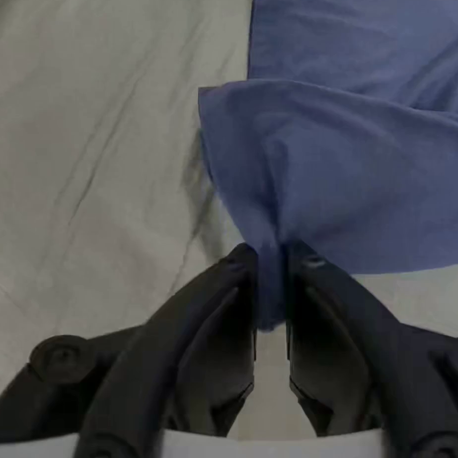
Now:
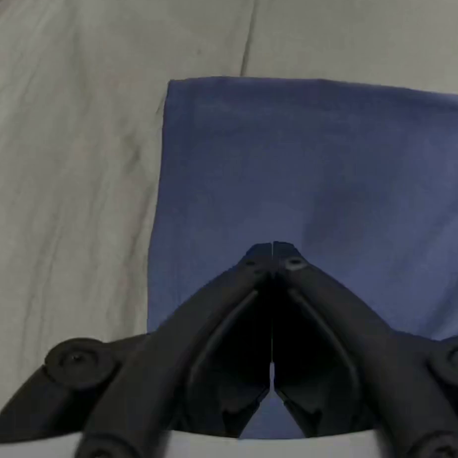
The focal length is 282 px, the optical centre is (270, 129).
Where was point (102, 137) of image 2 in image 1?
[201, 1]
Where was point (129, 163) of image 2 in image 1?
[225, 17]
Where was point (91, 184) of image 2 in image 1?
[191, 27]
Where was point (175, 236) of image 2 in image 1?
[263, 62]
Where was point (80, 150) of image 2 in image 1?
[181, 7]
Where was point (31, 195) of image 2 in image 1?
[126, 35]
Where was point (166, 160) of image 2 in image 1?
[256, 18]
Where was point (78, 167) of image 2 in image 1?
[178, 17]
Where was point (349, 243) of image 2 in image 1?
[393, 89]
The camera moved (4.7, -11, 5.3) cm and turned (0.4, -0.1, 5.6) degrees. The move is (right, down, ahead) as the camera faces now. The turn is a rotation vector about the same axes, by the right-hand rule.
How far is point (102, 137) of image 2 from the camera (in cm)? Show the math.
Match in image 1: (201, 1)
Lens distortion: too large to triangulate
Depth by eye ≈ 17.6 cm
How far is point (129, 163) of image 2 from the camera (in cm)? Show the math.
Match in image 1: (225, 17)
Lens distortion: too large to triangulate
Depth by eye ≈ 17.0 cm
